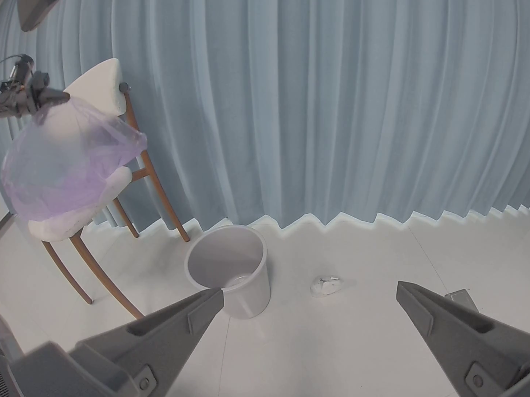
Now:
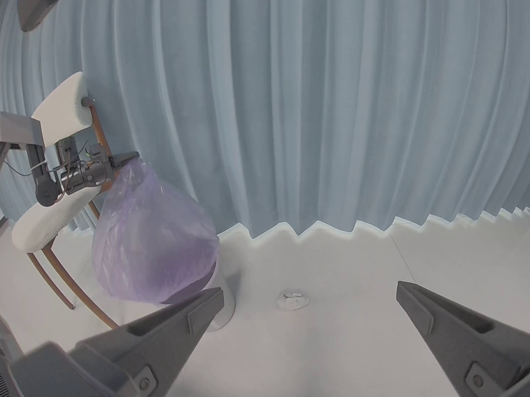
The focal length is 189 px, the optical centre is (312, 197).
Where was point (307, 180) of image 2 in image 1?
[336, 174]
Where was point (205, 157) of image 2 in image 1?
[239, 150]
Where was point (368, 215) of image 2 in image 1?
[389, 208]
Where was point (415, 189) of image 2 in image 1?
[432, 186]
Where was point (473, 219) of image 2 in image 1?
[483, 214]
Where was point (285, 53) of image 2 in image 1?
[325, 56]
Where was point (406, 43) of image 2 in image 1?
[431, 54]
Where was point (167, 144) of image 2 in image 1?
[202, 135]
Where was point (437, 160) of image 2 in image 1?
[453, 159]
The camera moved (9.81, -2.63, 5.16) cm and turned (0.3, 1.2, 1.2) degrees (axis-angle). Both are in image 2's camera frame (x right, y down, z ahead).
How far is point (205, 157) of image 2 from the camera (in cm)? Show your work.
Match in image 1: (239, 150)
Lens distortion: too large to triangulate
Estimated depth ≈ 63.9 cm
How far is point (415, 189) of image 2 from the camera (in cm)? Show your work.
Match in image 1: (432, 186)
Lens distortion: too large to triangulate
Estimated depth ≈ 72.8 cm
